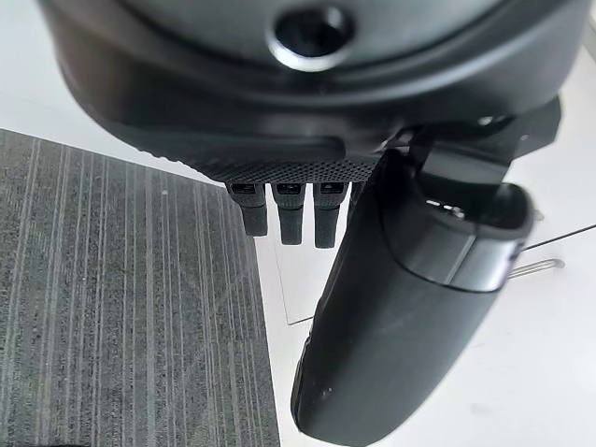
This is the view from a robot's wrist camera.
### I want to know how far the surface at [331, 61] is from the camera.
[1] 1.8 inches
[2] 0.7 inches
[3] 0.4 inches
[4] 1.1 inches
[1] 1.8 inches

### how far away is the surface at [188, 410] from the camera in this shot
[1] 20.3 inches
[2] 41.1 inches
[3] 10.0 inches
[1] 20.3 inches

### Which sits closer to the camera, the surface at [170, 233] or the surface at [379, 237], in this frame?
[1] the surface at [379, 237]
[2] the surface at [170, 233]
[1] the surface at [379, 237]

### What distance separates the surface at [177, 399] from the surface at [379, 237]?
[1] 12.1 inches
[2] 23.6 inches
[2] 23.6 inches

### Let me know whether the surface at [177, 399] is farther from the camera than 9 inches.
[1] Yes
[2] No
[1] Yes

